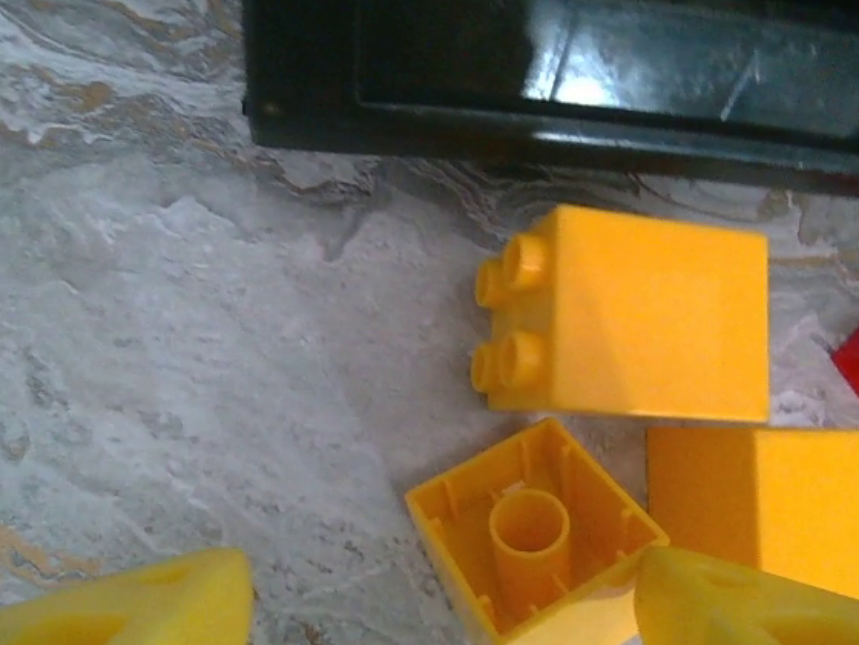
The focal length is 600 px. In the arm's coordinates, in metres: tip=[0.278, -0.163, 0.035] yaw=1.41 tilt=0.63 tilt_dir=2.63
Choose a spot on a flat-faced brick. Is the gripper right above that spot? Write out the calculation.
Flat-faced brick: pixel (789, 501)
Spot straight below the gripper: (418, 560)
Gap right in the image ≈ 0.056 m
Gap up in the image ≈ 0.011 m
Image right, in the arm's axes = (cos(yaw), sin(yaw)) = (cos(1.41), sin(1.41)) = (0.160, 0.987)
Image up, in the arm's axes = (-sin(yaw), cos(yaw)) = (-0.987, 0.160)
Move = gap right × image right + gap up × image up = 0.056 × (0.160, 0.987) + 0.011 × (-0.987, 0.160) = (-0.002, 0.057) m
New position = tip + move = (0.278, -0.163) + (-0.002, 0.057) = (0.276, -0.106) m
Length of the move = √((-0.002)² + 0.057²) = 0.057 m
Lined up (within 0.02 m)? 0.057 ≥ 0.02, so no
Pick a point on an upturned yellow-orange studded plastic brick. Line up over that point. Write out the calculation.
Upturned yellow-orange studded plastic brick: pixel (534, 564)
Spot straight below the gripper: (418, 560)
Gap right in the image ≈ 0.015 m
Gap up in the image ≈ 0.002 m
Image right, in the arm's axes = (cos(yaw), sin(yaw)) = (cos(1.41), sin(1.41)) = (0.160, 0.987)
Image up, in the arm's axes = (-sin(yaw), cos(yaw)) = (-0.987, 0.160)
Move = gap right × image right + gap up × image up = 0.015 × (0.160, 0.987) + 0.002 × (-0.987, 0.160) = (0.000, 0.015) m
New position = tip + move = (0.278, -0.163) + (0.000, 0.015) = (0.278, -0.148) m
Length of the move = √(0.000² + 0.015²) = 0.015 m
Lined up before the move (within 0.02 m)? 0.015 < 0.02, so yes
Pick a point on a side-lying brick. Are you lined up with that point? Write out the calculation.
Side-lying brick: pixel (643, 315)
Spot straight below the gripper: (418, 560)
Gap right in the image ≈ 0.030 m
Gap up in the image ≈ 0.040 m
Image right, in the arm's axes = (cos(yaw), sin(yaw)) = (cos(1.41), sin(1.41)) = (0.160, 0.987)
Image up, in the arm's axes = (-sin(yaw), cos(yaw)) = (-0.987, 0.160)
Move = gap right × image right + gap up × image up = 0.030 × (0.160, 0.987) + 0.040 × (-0.987, 0.160) = (-0.035, 0.036) m
New position = tip + move = (0.278, -0.163) + (-0.035, 0.036) = (0.243, -0.127) m
Length of the move = √((-0.035)² + 0.036²) = 0.050 m
Lined up (within 0.02 m)? 0.050 ≥ 0.02, so no
